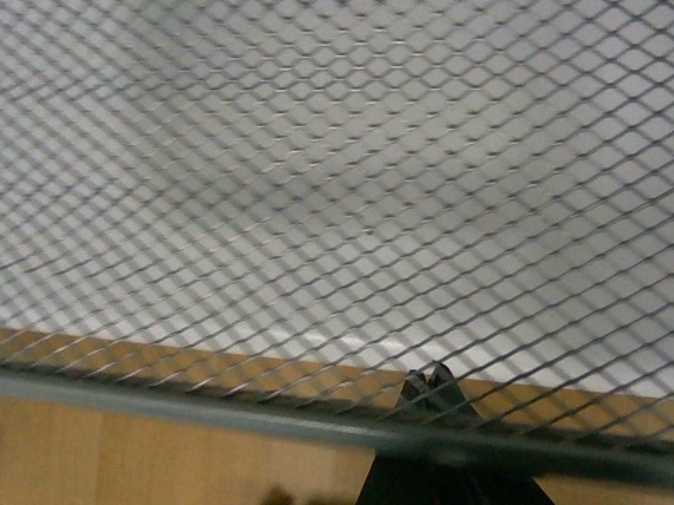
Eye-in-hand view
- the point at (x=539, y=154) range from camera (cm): 14.5
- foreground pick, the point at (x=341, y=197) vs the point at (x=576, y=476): point at (x=576, y=476)
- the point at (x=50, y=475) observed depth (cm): 95.6
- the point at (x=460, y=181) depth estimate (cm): 15.2
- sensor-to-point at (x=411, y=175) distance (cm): 15.6
